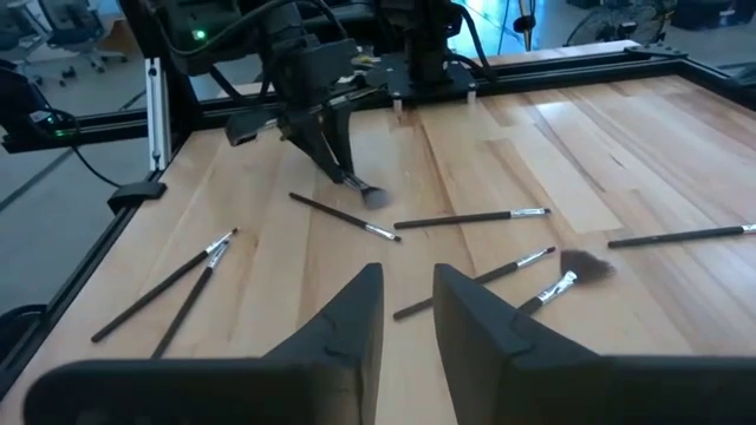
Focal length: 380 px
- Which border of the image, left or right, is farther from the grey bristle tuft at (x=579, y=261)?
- Left.
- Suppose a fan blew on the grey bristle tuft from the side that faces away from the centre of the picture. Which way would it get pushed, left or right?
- Left.
